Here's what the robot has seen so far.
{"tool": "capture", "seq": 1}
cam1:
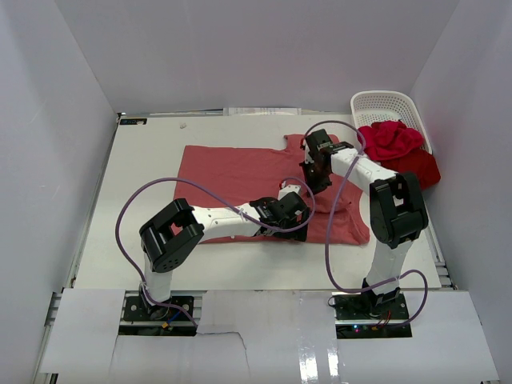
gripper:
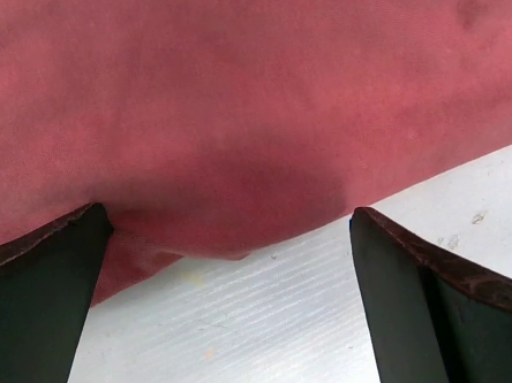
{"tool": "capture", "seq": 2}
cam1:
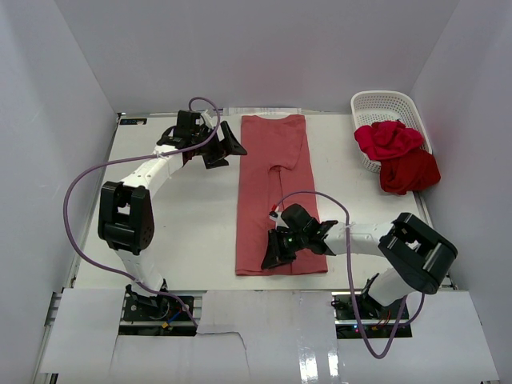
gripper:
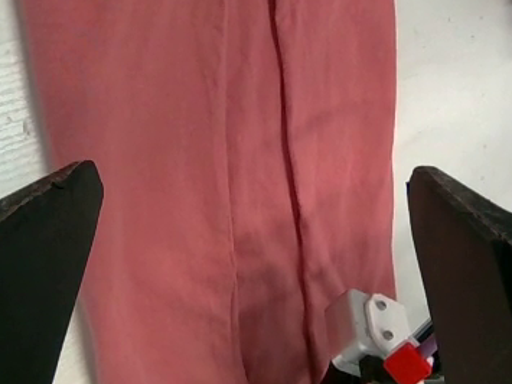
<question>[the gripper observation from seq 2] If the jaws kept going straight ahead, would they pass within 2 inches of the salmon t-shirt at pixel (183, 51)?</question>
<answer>No.</answer>
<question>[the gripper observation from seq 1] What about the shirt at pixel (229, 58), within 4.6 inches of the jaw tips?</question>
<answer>Yes.</answer>
